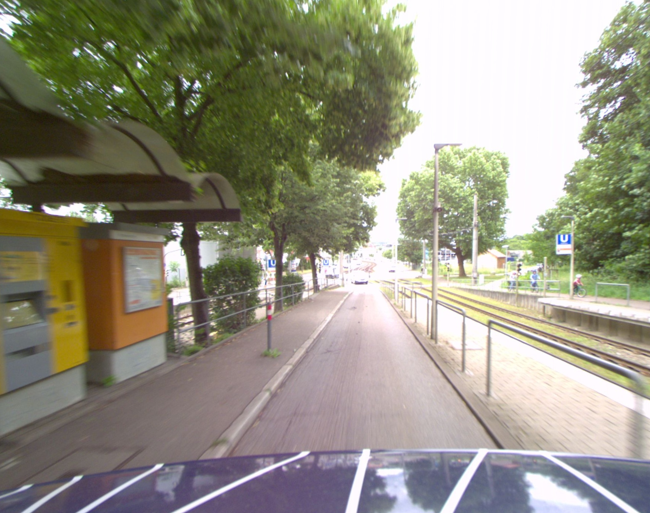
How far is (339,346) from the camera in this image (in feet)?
25.5

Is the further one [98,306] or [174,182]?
[98,306]

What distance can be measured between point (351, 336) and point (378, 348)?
1063 mm

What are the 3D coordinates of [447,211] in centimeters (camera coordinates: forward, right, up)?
(4655, 1732, 624)

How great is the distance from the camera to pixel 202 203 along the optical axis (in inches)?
205

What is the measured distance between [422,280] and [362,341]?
4998 centimetres

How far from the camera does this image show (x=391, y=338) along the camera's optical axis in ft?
30.1

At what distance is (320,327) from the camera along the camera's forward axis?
10.2m

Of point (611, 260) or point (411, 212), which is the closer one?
point (611, 260)

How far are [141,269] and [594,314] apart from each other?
50.3 ft

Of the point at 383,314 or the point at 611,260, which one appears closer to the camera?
the point at 383,314

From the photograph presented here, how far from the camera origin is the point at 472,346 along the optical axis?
7.48 metres

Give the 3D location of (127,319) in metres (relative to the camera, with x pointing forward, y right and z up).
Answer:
(4.74, -2.48, -0.82)

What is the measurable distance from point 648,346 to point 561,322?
5.48 meters

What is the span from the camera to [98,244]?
14.5 feet

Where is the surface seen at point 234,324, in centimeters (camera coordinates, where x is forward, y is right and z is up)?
(976, -239, -189)

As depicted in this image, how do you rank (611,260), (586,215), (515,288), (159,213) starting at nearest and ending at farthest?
(159,213)
(586,215)
(611,260)
(515,288)

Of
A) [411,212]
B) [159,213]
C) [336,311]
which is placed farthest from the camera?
[411,212]

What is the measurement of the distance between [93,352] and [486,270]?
73756mm

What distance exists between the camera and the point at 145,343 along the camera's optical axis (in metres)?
5.14

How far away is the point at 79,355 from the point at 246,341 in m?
4.15

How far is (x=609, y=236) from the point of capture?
2067 cm

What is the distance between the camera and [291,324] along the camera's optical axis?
423 inches
